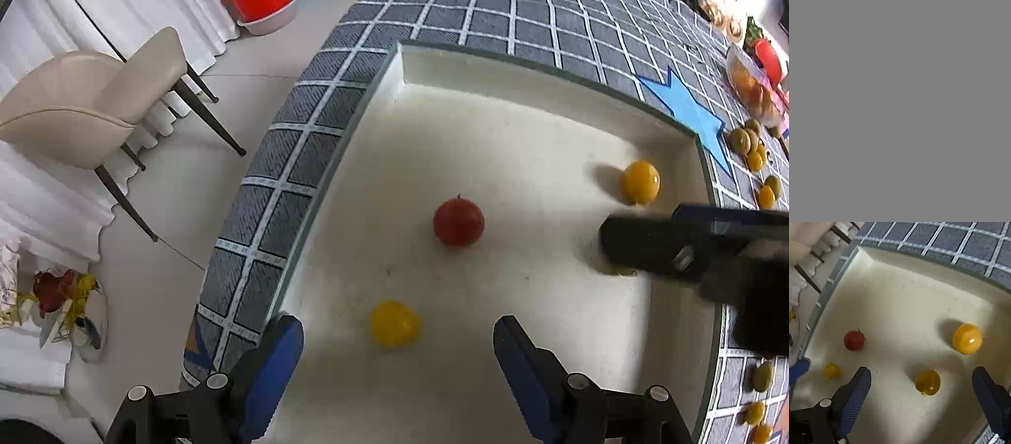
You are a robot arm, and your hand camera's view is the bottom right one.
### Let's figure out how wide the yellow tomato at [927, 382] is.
Around 0.8 inches

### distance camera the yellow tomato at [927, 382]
Around 5.0 inches

